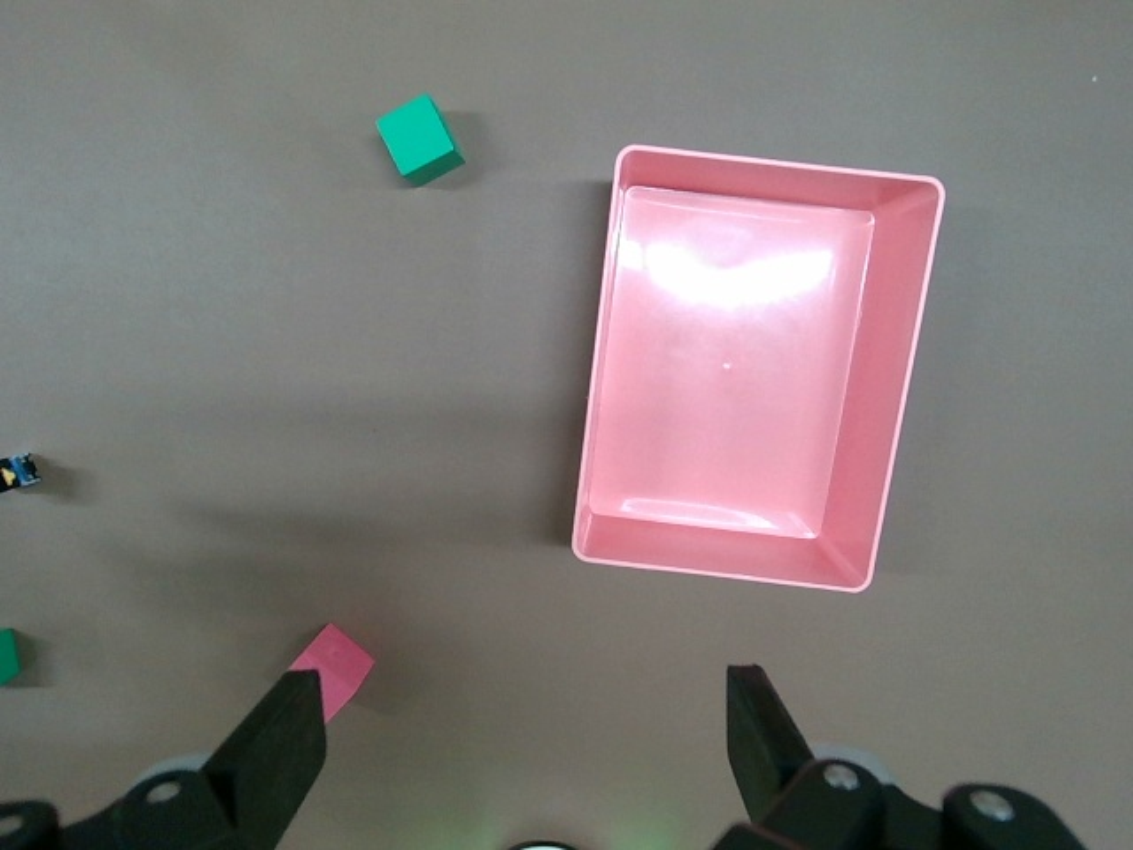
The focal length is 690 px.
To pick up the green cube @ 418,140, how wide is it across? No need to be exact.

5 cm

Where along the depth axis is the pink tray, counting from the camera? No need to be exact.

60 cm

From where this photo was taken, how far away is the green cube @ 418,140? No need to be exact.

55 cm

